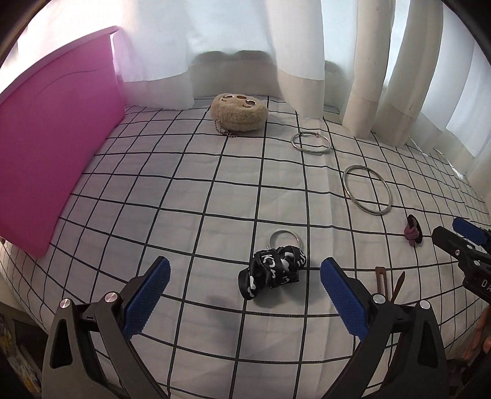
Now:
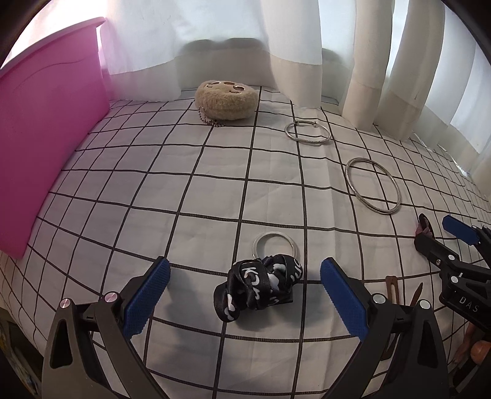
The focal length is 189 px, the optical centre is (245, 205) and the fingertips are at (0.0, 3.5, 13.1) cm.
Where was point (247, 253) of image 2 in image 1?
[262, 246]
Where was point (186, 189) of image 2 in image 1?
[209, 194]
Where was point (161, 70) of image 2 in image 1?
[176, 81]
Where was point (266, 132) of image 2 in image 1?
[275, 143]
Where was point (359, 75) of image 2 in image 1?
[358, 90]
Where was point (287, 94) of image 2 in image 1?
[293, 104]
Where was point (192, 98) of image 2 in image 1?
[206, 107]
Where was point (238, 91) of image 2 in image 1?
[250, 105]
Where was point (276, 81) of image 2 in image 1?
[282, 92]
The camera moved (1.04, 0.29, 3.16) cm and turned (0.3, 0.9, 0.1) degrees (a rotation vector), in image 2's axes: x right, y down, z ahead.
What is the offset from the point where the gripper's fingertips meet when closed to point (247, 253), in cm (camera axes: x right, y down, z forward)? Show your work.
In image 1: (262, 246)
Lens distortion: small
With the camera's turn undone = (262, 246) rotated by (-0.3, -0.9, -0.1) degrees = (259, 247)
Shift in x = 259 − 247 = 12 px
Pixels from centre = 259 − 245 = 14 px
Depth = (focal length × move right − pixels from centre × move ahead) / shift = (189 × 1.04 − 14 × 3.16) / 12 = (196.56 − 44.24) / 12 = 152.32 / 12 = 12.7 cm
Right of the camera = (x − centre x) × depth / focal length = (247 − 245) × 12.7 / 189 = 0.1 cm
Down from the camera = (y − centre y) × depth / focal length = (253 − 205) × 12.7 / 189 = 3.2 cm
Offset = (right, down, depth) − fingertips = (0.1, 3.2, 12.7) − (0.0, 3.5, 13.1) = (0.1, -0.3, -0.4) cm
Would the fingertips close on that exact spot? yes
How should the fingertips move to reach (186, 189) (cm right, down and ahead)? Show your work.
In image 1: (209, 194)
Lens distortion: too large to triangulate
Estimated depth ≈ 14.8 cm
Right of the camera ≈ -4.8 cm
Down from the camera ≈ -1.3 cm
Offset = (right, down, depth) − fingertips = (-4.8, -1.3, 14.8) − (0.0, 3.5, 13.1) = (-4.8, -4.8, 1.7) cm
Would the fingertips close on that exact spot? no
